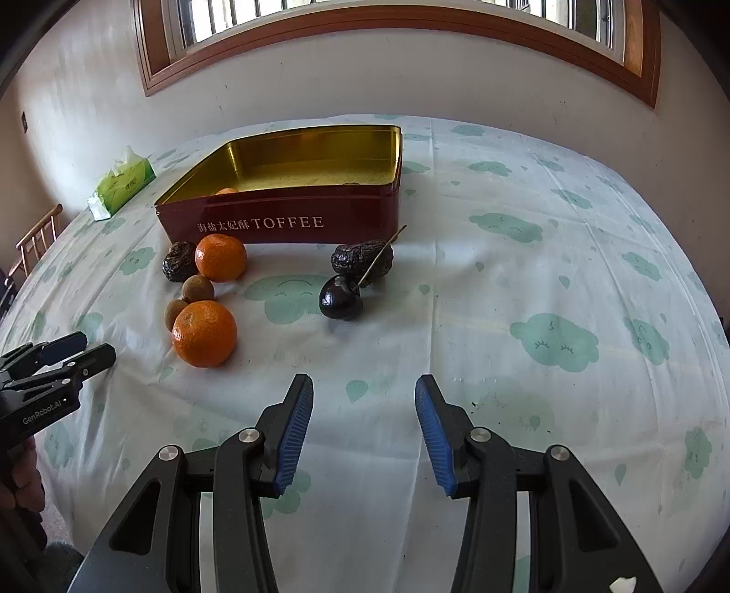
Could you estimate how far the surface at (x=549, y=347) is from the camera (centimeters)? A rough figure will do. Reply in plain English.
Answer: Estimated at 15 centimetres.
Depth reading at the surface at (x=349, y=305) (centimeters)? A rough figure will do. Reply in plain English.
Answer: 16 centimetres or so.
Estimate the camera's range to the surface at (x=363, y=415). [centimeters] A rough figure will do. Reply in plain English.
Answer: Somewhere near 13 centimetres.
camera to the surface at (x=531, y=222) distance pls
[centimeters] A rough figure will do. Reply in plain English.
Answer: The depth is 23 centimetres.
